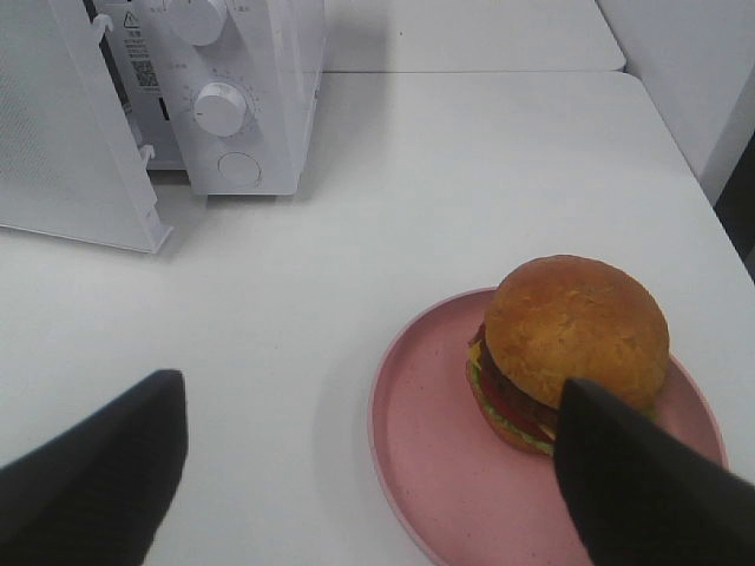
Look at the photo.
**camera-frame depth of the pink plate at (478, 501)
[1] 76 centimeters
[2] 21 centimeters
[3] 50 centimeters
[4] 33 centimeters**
4

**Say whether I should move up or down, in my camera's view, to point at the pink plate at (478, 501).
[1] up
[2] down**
2

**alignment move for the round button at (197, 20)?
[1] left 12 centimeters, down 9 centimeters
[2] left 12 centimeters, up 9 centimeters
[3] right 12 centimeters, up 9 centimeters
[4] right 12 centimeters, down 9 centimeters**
2

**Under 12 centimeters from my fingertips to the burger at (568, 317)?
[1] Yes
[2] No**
2

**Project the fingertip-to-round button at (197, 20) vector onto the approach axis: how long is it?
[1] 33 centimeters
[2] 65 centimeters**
1

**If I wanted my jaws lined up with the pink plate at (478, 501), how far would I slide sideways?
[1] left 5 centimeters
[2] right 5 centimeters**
2

